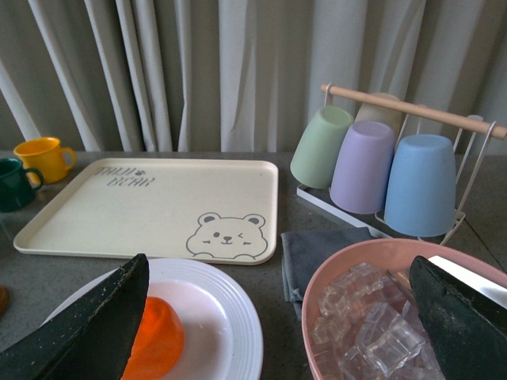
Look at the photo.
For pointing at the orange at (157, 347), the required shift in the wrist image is down.
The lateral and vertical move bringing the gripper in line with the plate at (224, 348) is 3.6 cm left and 21.1 cm down.
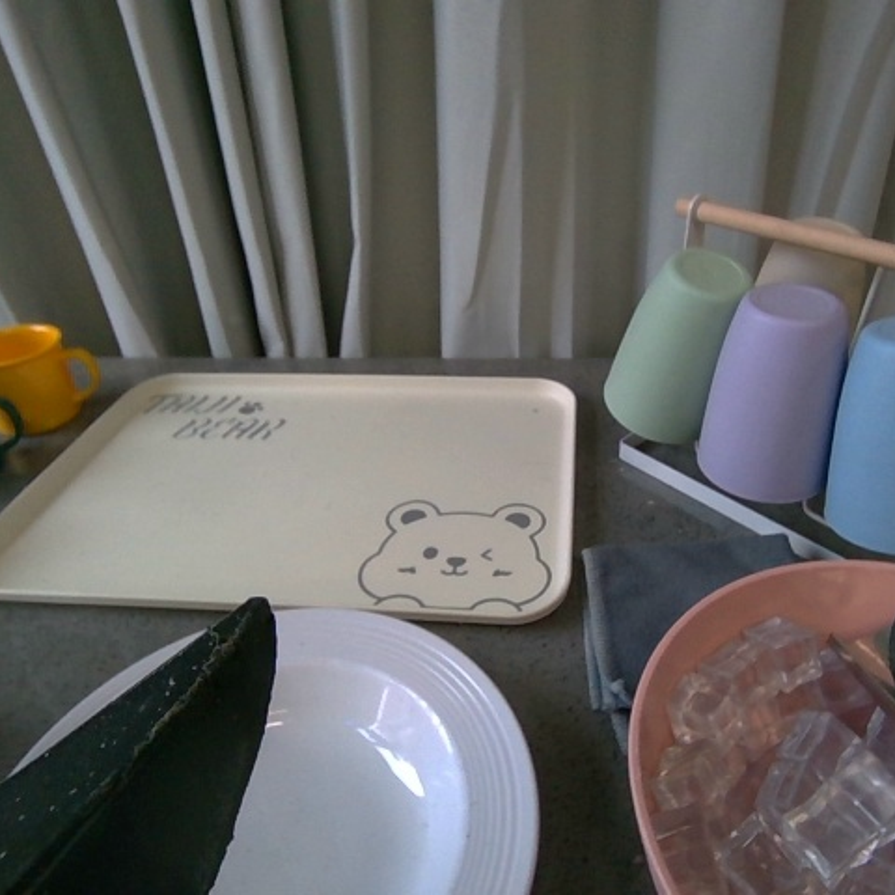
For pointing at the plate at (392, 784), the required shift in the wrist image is down.
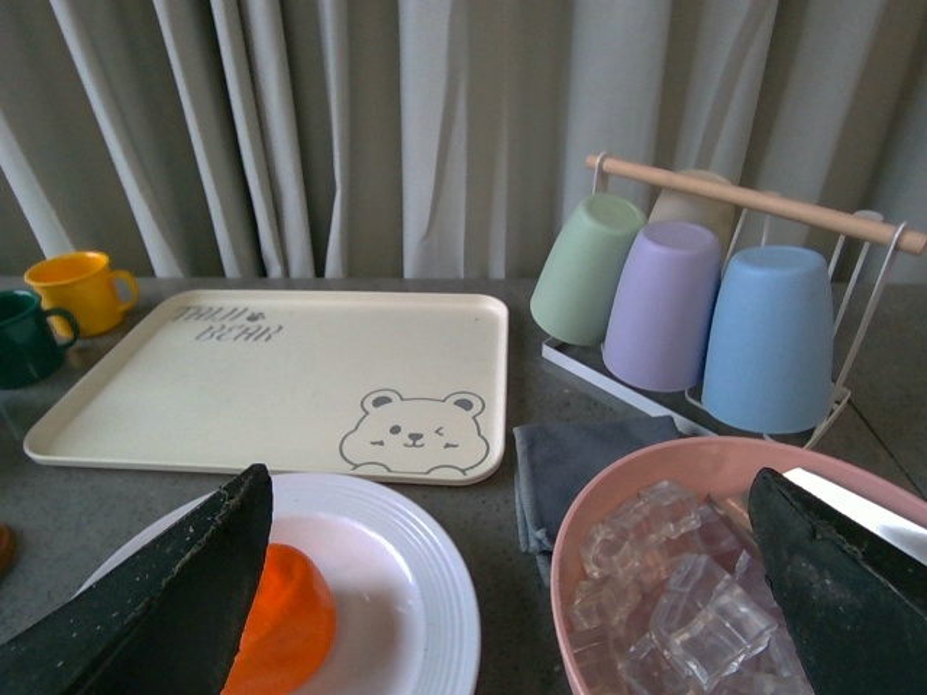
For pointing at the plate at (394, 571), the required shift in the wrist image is down.
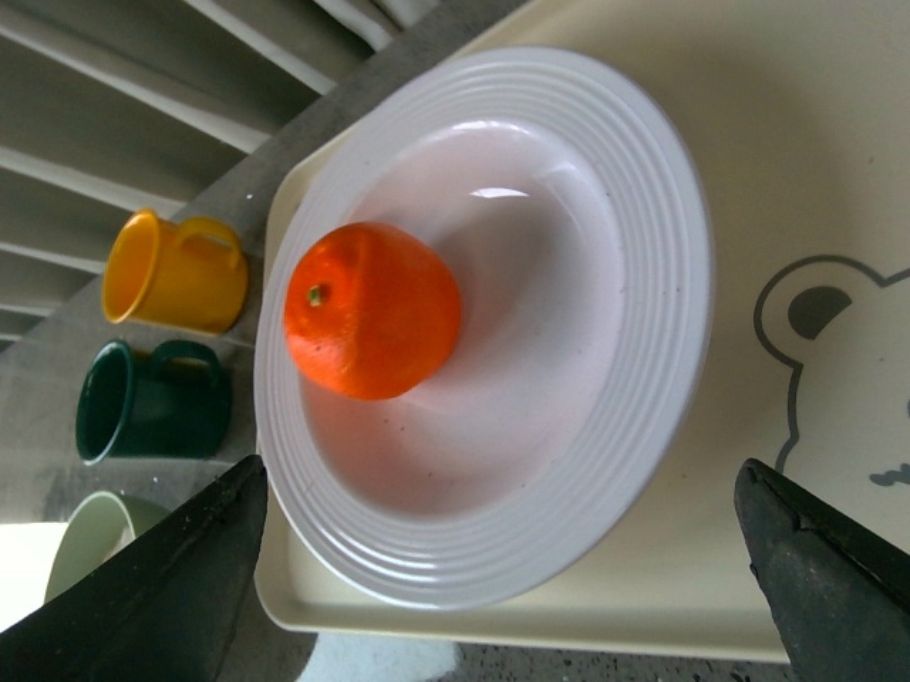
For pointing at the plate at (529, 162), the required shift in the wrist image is up.
